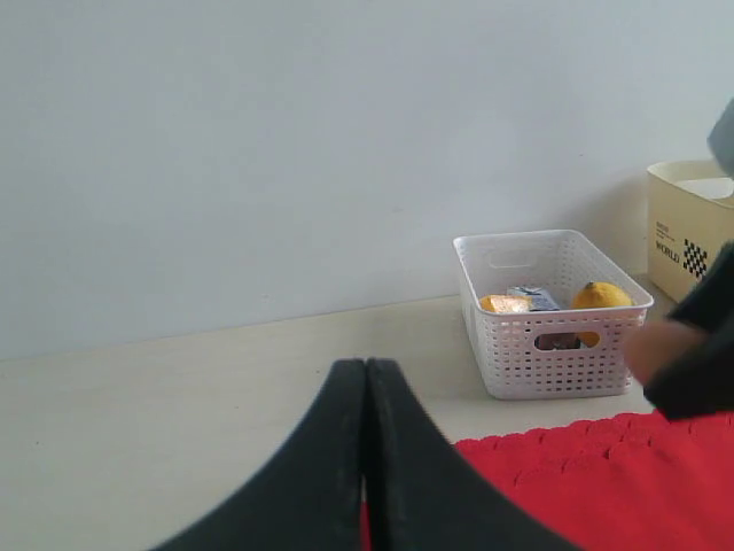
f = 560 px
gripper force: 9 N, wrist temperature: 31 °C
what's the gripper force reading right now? the gripper force is 9 N.
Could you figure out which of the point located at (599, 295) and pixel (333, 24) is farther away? pixel (333, 24)
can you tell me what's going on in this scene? a pale tabletop sits against a plain light wall, with a white basket holding a few items toward the right. there's a red cloth in front of it and a cream container with dark printing at the right edge. dark, blurry gripper parts show up close to the camera.
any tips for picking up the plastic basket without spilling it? grip the rim and keep it level
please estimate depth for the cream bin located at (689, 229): approx. 21.9 inches
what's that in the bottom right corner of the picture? it's a bright red cloth with a wavy edge.
